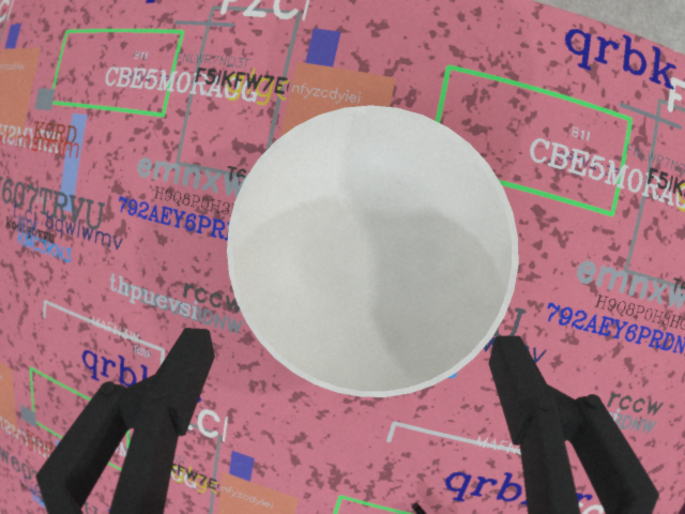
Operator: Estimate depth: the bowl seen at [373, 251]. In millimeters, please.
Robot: Looks like 233 millimeters.
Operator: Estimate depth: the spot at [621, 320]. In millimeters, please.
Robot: Looks like 217 millimeters.
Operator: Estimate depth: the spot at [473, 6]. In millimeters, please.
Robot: Looks like 209 millimeters.
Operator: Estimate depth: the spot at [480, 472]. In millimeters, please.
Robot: Looks like 243 millimeters.
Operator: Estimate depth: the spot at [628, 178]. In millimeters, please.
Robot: Looks like 206 millimeters.
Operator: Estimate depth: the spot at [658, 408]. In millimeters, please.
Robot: Looks like 218 millimeters.
